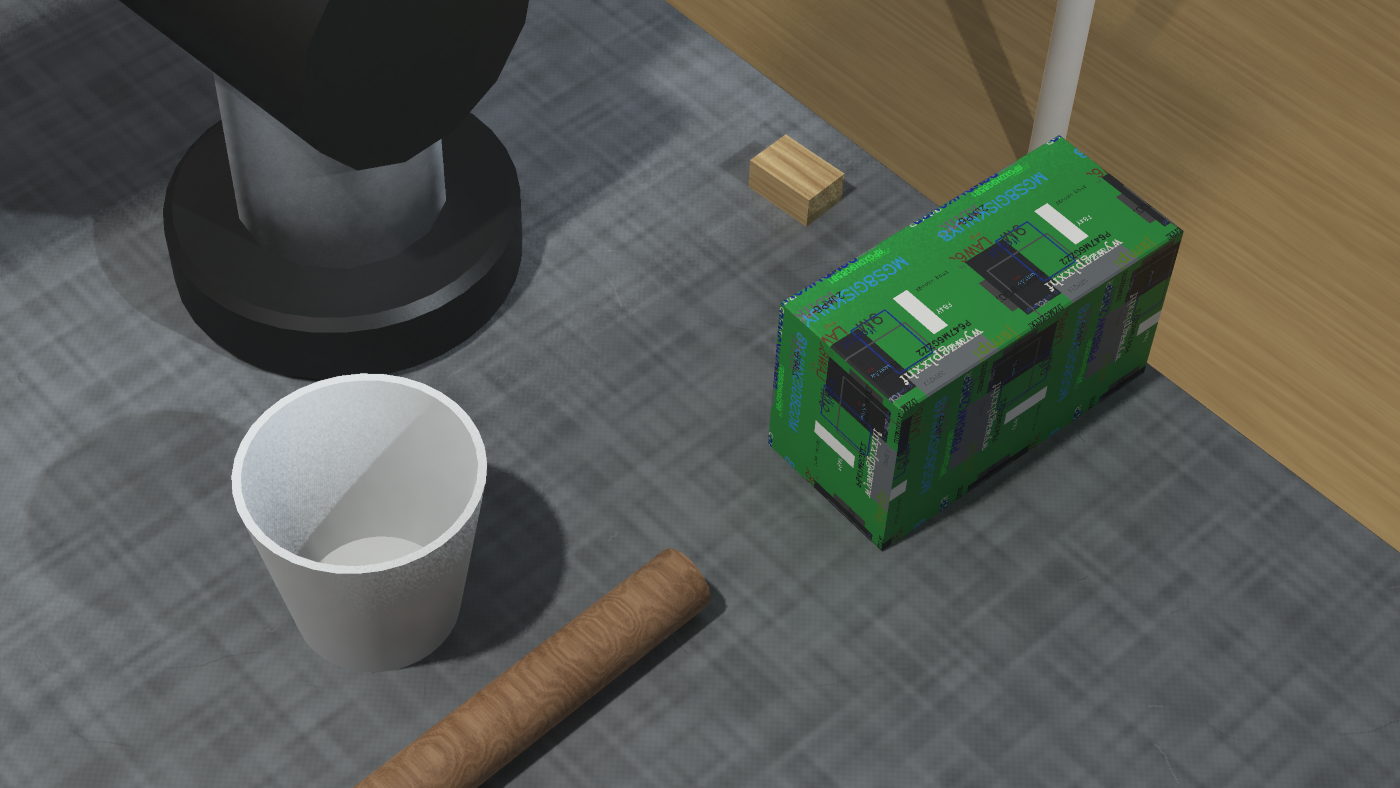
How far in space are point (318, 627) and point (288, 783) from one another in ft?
0.17

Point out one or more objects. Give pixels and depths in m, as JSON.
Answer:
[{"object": "box", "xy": [968, 338], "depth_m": 0.781}]

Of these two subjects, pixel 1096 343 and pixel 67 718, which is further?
pixel 1096 343

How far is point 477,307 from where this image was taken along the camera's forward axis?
2.852 ft

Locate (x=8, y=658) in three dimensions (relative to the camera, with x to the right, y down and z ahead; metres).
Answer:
(-0.240, 0.092, 0.781)

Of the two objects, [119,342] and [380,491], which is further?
[119,342]

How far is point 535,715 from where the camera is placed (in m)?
0.75

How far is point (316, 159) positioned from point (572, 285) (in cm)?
13.1

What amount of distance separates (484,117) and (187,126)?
12.5 cm

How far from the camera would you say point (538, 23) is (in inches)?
39.43

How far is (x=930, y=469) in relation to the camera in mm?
804

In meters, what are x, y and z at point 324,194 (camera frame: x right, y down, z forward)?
(-0.138, -0.073, 0.825)

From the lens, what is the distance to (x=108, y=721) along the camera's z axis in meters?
0.77

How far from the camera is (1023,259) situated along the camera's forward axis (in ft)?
2.65

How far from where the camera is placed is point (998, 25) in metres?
2.01

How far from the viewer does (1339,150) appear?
1.92m

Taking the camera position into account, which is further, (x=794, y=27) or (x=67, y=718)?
(x=794, y=27)

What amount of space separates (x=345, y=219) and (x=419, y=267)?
3.7 cm
